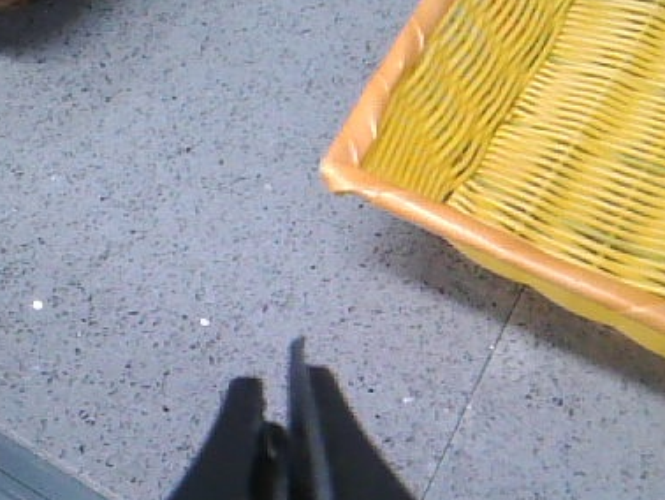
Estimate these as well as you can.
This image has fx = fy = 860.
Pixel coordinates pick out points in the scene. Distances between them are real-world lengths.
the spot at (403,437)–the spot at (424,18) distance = 7 inches.
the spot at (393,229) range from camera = 15 inches.
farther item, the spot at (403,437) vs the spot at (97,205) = The spot at (97,205).
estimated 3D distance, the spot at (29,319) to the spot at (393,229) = 6 inches.
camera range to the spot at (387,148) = 13 inches.
